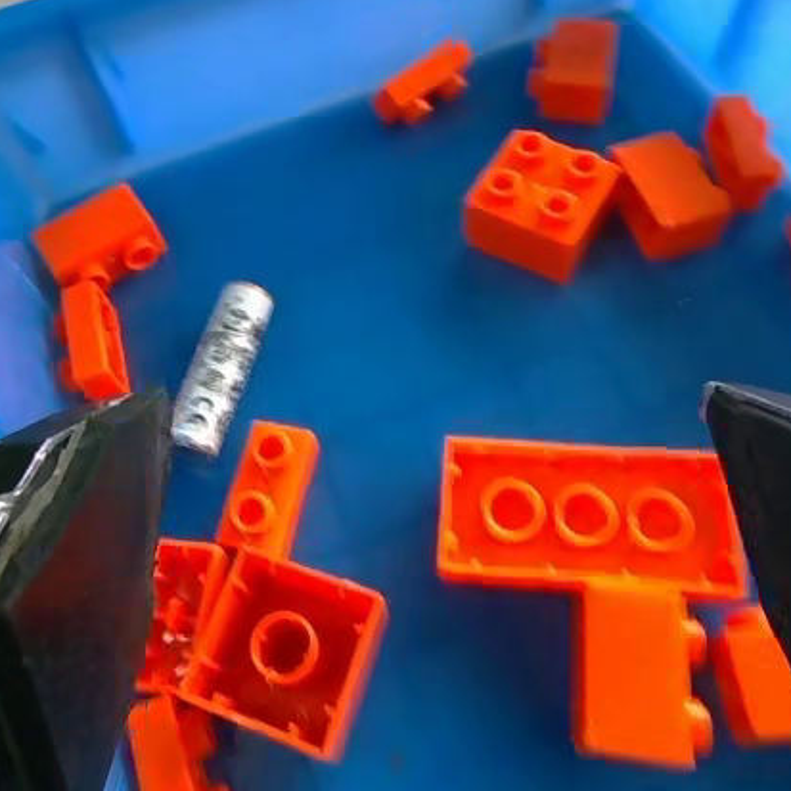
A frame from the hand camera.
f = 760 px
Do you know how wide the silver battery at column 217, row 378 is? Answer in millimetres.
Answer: 14
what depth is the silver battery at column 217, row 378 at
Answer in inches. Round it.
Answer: 7
